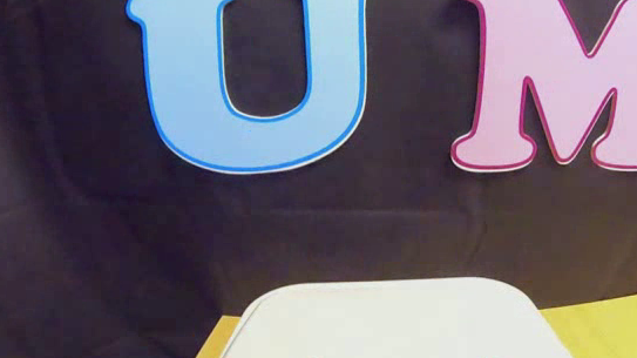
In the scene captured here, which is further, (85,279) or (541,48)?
(85,279)

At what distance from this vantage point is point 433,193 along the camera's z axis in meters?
0.484

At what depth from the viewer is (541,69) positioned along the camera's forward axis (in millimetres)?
396

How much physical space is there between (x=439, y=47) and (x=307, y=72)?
6.36 inches

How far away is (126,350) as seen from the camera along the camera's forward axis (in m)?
0.656

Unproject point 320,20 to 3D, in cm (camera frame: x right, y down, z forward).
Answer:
(-0.6, -21.5, 41.6)

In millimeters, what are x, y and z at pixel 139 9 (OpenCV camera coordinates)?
(-261, -262, 429)

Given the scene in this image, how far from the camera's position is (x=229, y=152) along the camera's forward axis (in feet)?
1.585

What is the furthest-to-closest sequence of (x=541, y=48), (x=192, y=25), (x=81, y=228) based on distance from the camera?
(x=81, y=228) → (x=192, y=25) → (x=541, y=48)

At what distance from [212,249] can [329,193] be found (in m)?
0.215

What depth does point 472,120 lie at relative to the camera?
1.439ft

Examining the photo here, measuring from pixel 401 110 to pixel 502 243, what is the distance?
27.8 cm

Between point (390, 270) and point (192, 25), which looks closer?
point (192, 25)

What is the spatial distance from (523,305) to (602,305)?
0.519 metres

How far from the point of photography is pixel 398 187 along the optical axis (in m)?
0.485

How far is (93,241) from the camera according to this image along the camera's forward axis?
22.99 inches

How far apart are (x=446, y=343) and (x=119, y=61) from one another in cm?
54.4

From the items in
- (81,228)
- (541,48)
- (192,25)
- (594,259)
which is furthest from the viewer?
(81,228)

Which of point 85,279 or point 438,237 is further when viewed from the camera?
point 85,279

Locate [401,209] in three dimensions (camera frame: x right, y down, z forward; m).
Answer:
(0.112, 0.047, 0.498)

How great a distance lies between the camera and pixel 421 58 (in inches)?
16.58

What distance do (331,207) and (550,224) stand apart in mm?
333

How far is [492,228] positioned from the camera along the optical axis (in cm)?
49.7
